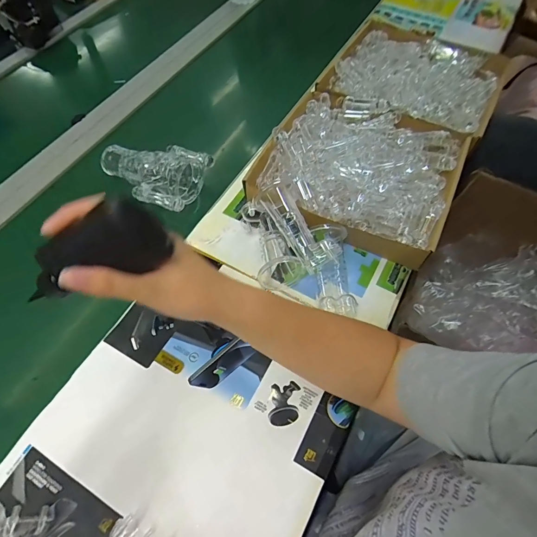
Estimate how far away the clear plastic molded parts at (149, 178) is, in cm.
59.1
